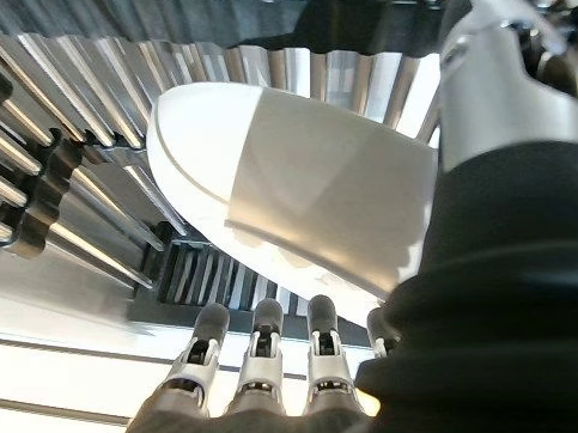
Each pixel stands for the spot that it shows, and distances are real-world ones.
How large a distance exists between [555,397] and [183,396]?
0.239 feet

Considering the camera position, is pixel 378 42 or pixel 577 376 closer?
pixel 577 376

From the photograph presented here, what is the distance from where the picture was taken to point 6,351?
1.363 ft

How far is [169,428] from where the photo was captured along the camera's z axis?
71mm

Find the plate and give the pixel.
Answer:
[299,196]

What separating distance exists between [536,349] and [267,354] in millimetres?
74

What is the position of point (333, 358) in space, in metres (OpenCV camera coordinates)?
(0.013, 0.041, 0.105)

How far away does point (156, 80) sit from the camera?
14.6 centimetres

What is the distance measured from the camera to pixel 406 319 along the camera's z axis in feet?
0.189

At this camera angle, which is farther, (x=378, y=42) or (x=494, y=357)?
(x=378, y=42)

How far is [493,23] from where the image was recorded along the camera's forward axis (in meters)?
0.073

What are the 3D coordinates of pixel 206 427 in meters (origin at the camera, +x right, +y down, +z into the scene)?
(-0.016, 0.042, 0.072)

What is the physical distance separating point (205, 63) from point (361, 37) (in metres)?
0.059

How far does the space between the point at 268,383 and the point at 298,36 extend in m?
0.105

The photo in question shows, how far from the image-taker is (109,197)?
0.722ft

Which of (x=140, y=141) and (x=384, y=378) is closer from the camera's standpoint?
(x=384, y=378)

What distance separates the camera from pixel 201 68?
14.1cm

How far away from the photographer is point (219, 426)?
0.073 m
